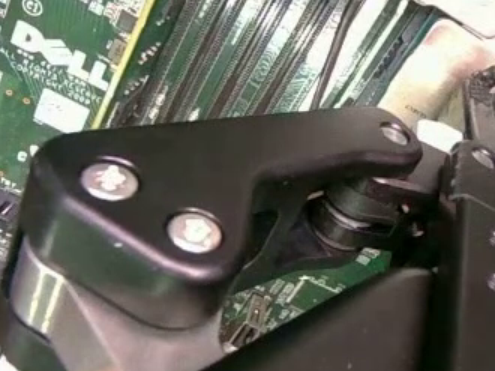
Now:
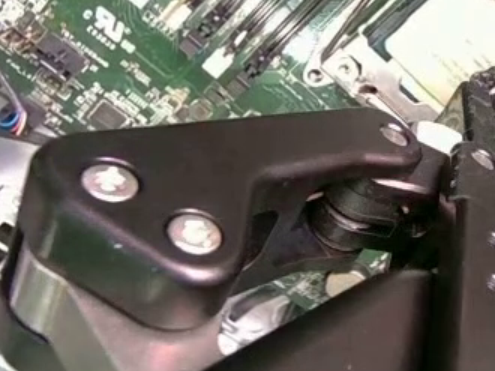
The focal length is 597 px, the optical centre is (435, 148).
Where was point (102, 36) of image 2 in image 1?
hidden
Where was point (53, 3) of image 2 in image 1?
out of view
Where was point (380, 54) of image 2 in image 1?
hidden
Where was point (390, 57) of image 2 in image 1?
hidden
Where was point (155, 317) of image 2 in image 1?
on the gripper
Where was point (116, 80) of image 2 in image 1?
hidden
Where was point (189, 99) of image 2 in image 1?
hidden
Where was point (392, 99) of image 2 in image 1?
hidden
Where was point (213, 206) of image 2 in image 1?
on the gripper
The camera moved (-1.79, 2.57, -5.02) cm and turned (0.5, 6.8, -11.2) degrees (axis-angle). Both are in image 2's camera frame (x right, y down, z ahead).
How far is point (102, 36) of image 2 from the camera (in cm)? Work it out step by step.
In image 1: hidden, so can't triangulate
Depth by eye: about 21.7 cm
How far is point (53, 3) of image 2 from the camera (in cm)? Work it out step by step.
In image 1: out of view, so can't triangulate
Depth by eye: about 21.1 cm
